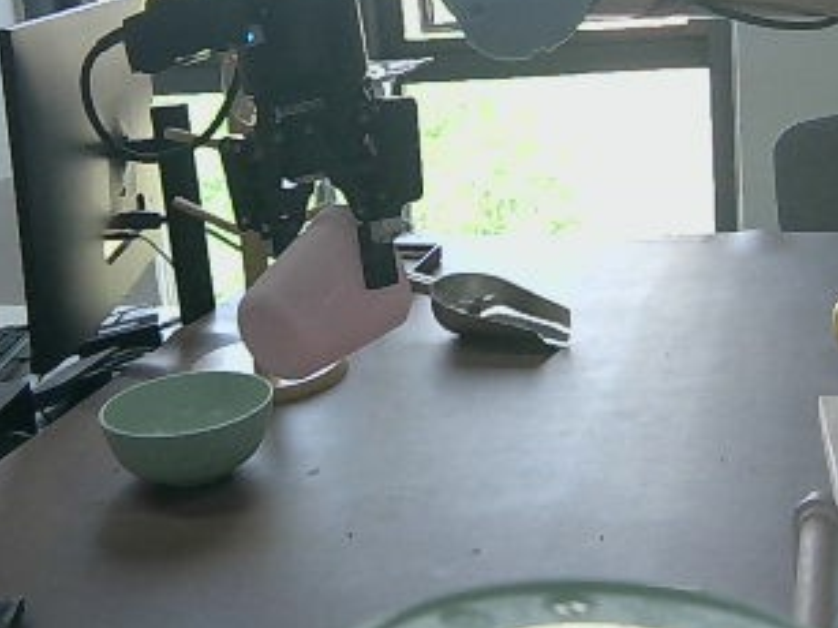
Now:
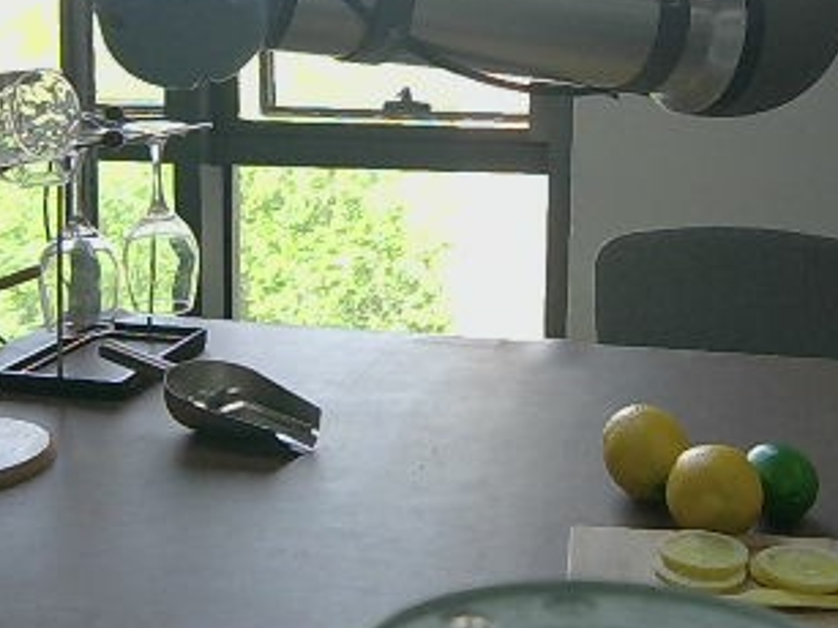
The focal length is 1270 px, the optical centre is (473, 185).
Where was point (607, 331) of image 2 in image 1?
[790, 215]
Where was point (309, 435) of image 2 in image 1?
[562, 332]
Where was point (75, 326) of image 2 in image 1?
hidden
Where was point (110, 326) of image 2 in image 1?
hidden
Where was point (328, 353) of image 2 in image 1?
[554, 257]
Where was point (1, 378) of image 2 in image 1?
hidden
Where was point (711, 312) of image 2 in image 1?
out of view
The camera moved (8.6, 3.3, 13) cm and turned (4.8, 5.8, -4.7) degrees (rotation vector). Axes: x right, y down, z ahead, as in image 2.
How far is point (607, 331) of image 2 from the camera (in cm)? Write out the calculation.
Match in image 1: (790, 215)
Lens distortion: small
Without the rotation = (790, 215) rotated by (-4.8, -5.8, 4.7) degrees = (650, 341)
Disparity in x = 650 − 607 = 43 px
Pixels from centre = 650 − 473 = 177 px
Depth = (focal length × move right − pixels from centre × move ahead) ÷ disparity = (1270 × 8.6 − 177 × 13) ÷ 43 = (10922 − 2301) ÷ 43 = 8621 ÷ 43 = 200.5 cm
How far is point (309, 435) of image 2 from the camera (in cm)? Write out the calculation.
Match in image 1: (562, 332)
Lens distortion: small
Without the rotation = (562, 332) rotated by (-4.8, -5.8, 4.7) degrees = (417, 442)
Disparity in x = 417 − 309 = 108 px
Pixels from centre = 417 − 473 = -56 px
Depth = (focal length × move right − pixels from centre × move ahead) ÷ disparity = (1270 × 8.6 − (-56) × 13) ÷ 108 = (10922 − (-728)) ÷ 108 = 11650 ÷ 108 = 107.9 cm
